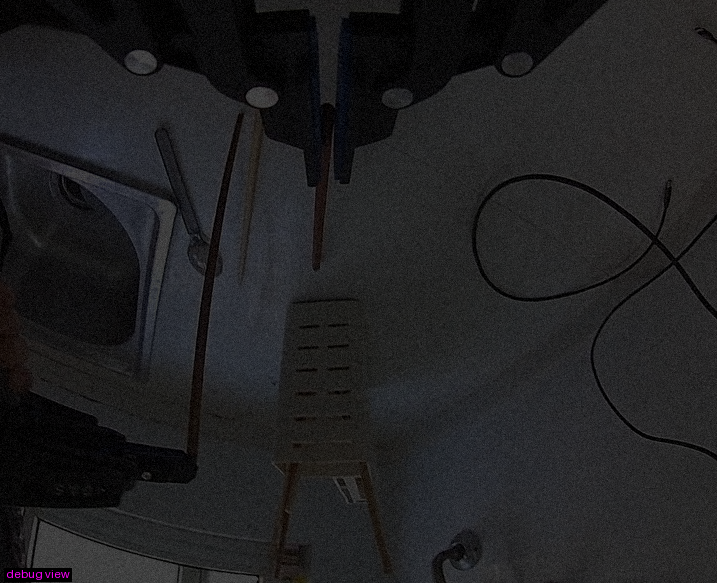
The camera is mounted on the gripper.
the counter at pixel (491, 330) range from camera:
46 cm
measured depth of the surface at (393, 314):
42 cm
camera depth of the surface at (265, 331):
44 cm
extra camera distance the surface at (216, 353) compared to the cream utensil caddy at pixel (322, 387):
15 cm
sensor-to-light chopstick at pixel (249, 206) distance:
30 cm
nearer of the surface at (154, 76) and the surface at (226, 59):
the surface at (226, 59)
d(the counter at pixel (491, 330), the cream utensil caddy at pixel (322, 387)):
24 cm
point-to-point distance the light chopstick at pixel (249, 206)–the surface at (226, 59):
25 cm
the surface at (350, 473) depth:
32 cm
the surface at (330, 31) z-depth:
20 cm
